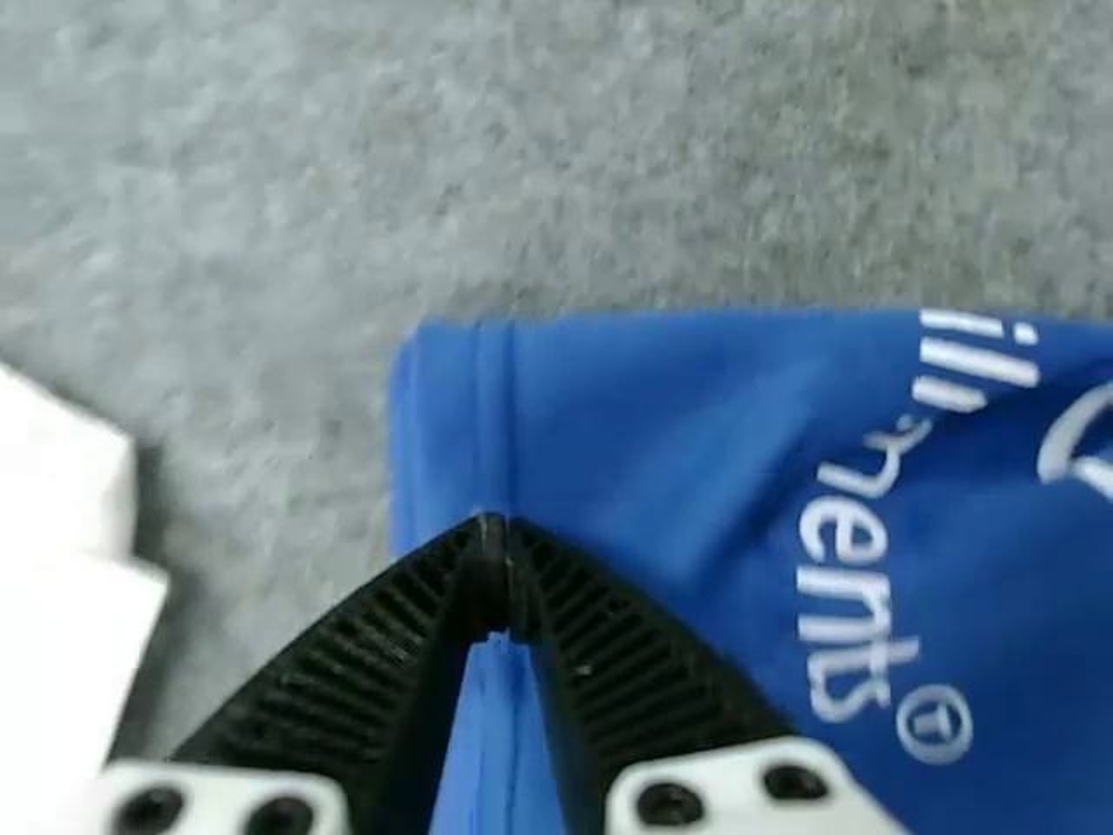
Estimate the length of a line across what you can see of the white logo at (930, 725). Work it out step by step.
True size ≈ 1.1 cm
Edges: (897, 731), (971, 719)
Size in pixels = √((971 − 897)² + (731 − 719)²) = 75 px
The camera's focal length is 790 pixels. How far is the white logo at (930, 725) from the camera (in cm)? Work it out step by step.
Depth = focal length × true size / size in pixels = 790 × 1.1 / 75 = 11.6 cm
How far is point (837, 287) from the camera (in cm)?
13.3
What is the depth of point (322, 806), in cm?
7.1
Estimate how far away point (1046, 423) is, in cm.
12.0
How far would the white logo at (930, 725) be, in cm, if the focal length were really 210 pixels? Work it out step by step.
Depth = focal length × true size / size in pixels = 210 × 1.1 / 75 = 3.1 cm
